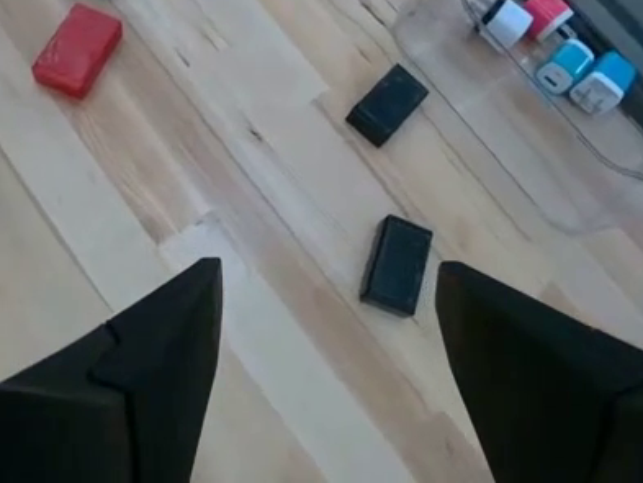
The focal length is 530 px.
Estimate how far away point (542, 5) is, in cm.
45.7
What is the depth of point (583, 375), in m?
0.062
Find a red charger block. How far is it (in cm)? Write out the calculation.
Position in the image: (69, 64)
Edges: (54, 89), (101, 12)
Size in the image = √((101 - 54)² + (89 - 12)²) = 90 px
True size ≈ 6.5 cm
Depth = focal length × true size / size in the image = 530 × 6.5 / 90 = 38.3 cm
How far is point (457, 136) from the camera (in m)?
0.424
